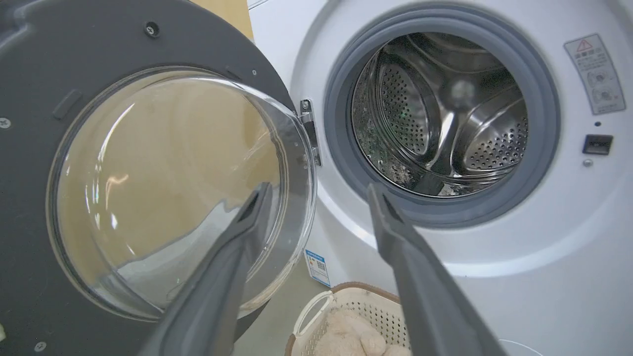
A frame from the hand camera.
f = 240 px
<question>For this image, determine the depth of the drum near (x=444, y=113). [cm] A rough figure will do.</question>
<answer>The estimated depth of the drum near (x=444, y=113) from the camera is 68 cm.</answer>
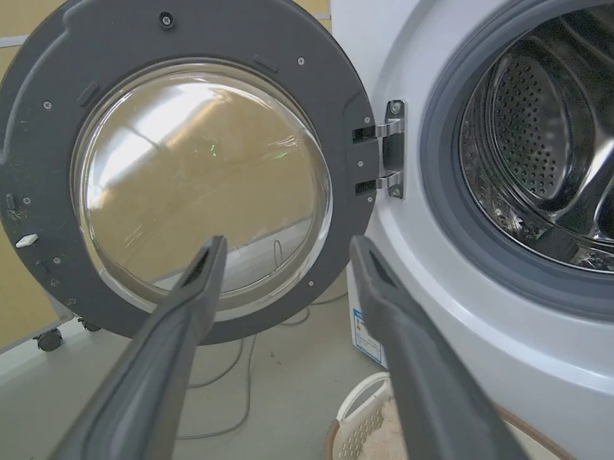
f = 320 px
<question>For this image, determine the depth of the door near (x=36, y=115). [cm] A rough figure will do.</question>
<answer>The estimated depth of the door near (x=36, y=115) from the camera is 28 cm.</answer>
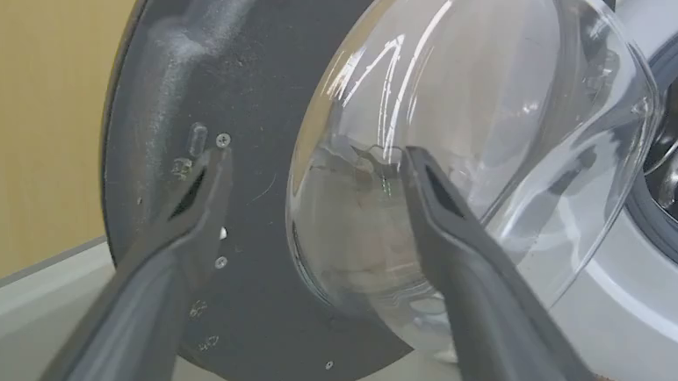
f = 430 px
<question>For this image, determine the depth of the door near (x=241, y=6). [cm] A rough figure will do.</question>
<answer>The estimated depth of the door near (x=241, y=6) from the camera is 19 cm.</answer>
